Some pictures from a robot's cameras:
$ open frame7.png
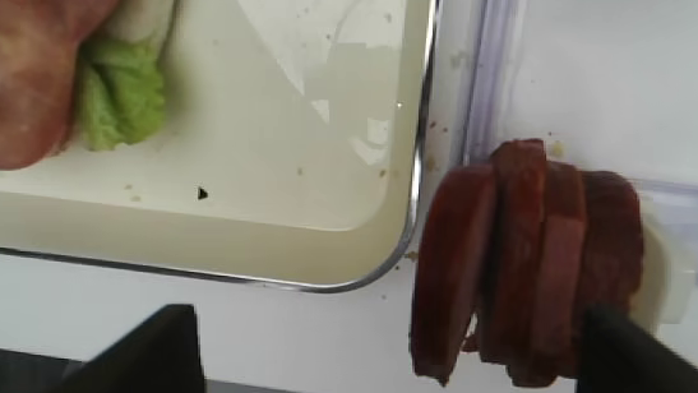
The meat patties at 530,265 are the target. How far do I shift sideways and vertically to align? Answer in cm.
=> 3.3 centimetres to the right and 0.1 centimetres up
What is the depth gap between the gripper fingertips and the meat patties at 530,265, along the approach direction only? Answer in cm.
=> 3.2 centimetres
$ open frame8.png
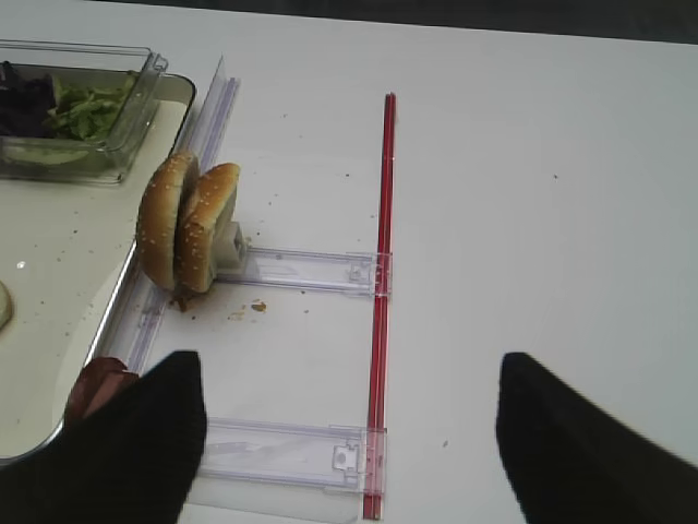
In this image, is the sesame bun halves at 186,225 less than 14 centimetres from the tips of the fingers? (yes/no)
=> no
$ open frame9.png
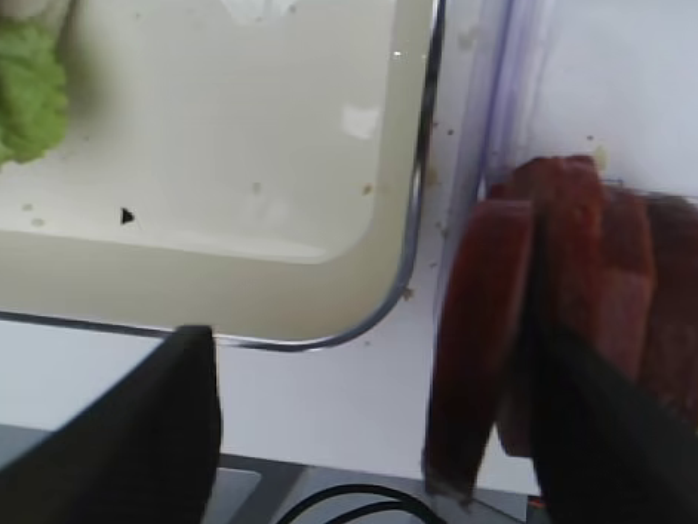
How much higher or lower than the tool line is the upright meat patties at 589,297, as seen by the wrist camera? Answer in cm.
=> 1.0 centimetres up
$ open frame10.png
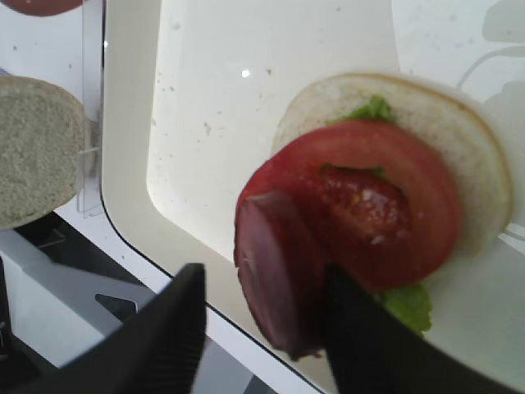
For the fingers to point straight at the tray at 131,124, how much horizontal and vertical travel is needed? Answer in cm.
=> 6.9 centimetres to the left and 2.6 centimetres up
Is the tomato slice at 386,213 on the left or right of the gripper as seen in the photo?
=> right
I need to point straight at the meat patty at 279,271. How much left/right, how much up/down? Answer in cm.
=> 0.4 centimetres to the right and 1.2 centimetres up
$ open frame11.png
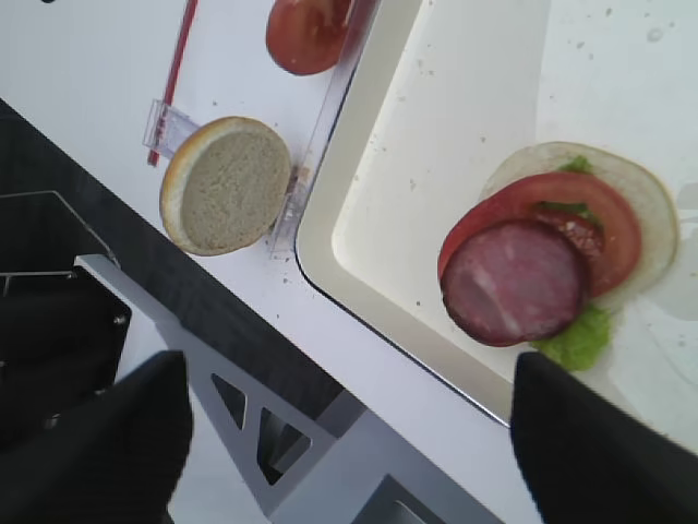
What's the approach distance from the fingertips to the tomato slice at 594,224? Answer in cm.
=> 11.1 centimetres
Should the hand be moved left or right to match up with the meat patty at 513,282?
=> right
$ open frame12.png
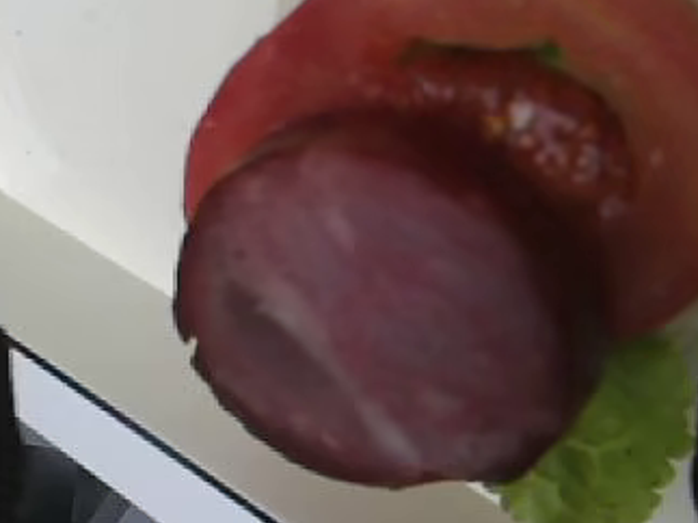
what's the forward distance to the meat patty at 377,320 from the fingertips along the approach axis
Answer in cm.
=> 1.8 centimetres
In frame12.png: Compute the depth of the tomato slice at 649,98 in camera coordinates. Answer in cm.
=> 12.2 centimetres
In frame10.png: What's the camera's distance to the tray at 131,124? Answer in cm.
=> 21.1 centimetres
